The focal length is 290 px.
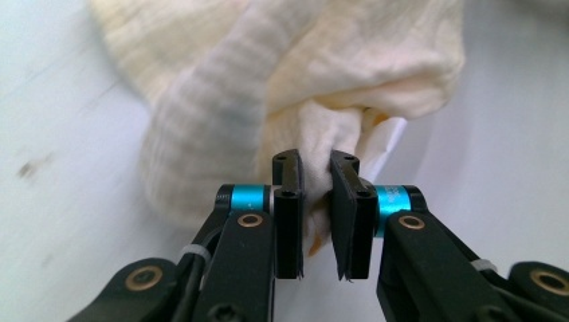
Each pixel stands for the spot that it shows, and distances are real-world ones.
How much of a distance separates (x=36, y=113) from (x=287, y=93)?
125 millimetres

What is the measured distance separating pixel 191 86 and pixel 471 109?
0.581 ft

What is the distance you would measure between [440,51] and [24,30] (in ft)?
0.767

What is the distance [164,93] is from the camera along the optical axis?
142 millimetres

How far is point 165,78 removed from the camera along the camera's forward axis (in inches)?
6.33

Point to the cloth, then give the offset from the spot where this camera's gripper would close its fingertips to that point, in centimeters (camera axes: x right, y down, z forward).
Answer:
(295,81), offset (-0.4, -4.4, 2.1)

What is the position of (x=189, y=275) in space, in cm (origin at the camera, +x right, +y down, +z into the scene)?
(-2.0, 2.4, 6.0)

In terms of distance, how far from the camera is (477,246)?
0.145 metres

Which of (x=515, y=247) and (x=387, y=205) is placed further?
(x=515, y=247)

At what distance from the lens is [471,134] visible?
0.591 feet

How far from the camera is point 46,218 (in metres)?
0.122

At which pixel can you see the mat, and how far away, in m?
[214,116], 0.115 m

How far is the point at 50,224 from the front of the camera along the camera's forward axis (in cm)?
12.1

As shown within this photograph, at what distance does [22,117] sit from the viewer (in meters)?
0.141

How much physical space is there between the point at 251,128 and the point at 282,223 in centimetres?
5.7

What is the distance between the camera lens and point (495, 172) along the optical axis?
6.67 inches

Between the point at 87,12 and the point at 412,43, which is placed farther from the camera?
the point at 87,12

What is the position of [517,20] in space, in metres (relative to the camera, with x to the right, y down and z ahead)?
(0.202, -0.122, 0.251)

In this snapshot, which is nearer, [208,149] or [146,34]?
[208,149]
